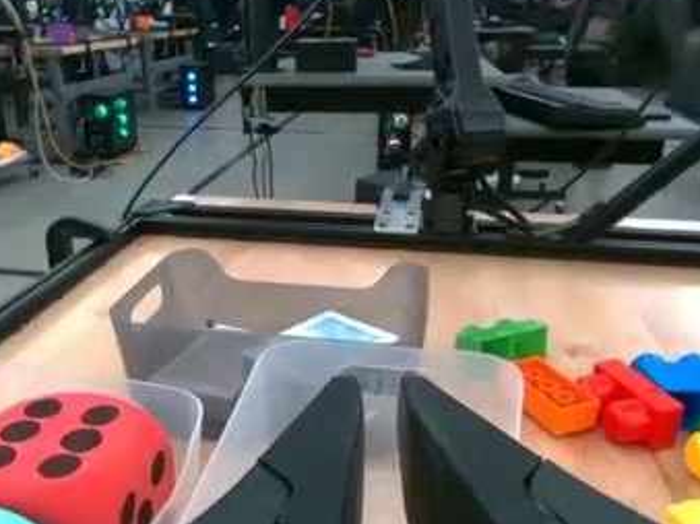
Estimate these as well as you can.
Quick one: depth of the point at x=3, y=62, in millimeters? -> 4554
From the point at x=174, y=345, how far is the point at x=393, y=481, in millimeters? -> 164
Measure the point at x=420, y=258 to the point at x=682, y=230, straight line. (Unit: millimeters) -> 311
